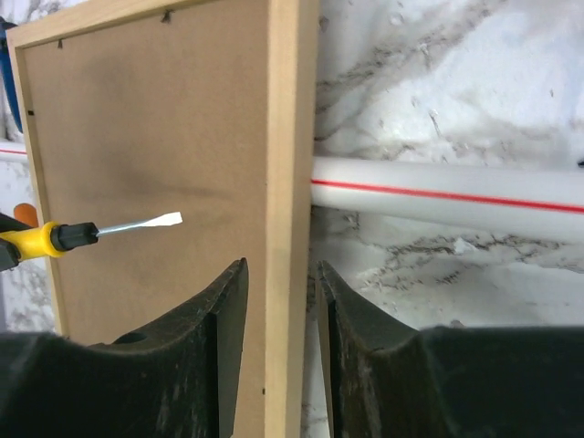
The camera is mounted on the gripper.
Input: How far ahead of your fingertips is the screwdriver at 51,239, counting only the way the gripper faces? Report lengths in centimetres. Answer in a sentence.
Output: To be level with the screwdriver at 51,239, the gripper must still advance 3.0 centimetres.
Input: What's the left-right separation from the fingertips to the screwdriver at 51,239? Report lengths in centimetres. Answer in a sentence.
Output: The side-to-side move that centers the gripper on the screwdriver at 51,239 is 11.9 centimetres left.
